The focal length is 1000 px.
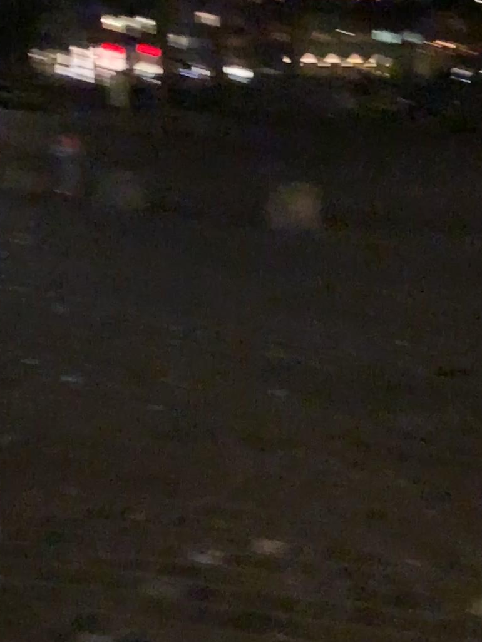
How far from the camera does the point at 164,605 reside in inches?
98.9

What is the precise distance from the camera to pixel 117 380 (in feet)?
14.6

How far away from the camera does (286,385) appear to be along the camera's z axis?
4311 millimetres

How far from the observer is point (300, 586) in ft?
8.48

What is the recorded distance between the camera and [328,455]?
349 cm

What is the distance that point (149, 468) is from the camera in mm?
3410

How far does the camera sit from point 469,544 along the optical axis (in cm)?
279

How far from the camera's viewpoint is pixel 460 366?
453 centimetres
